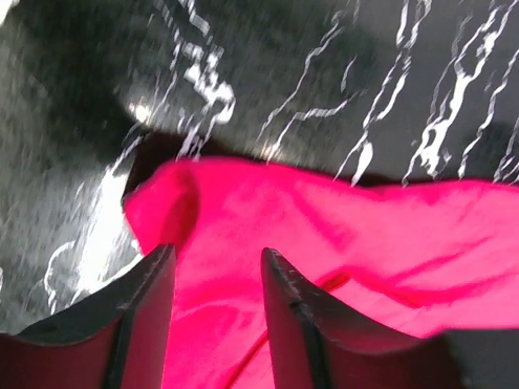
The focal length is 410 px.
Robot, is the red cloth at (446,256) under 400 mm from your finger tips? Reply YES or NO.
YES
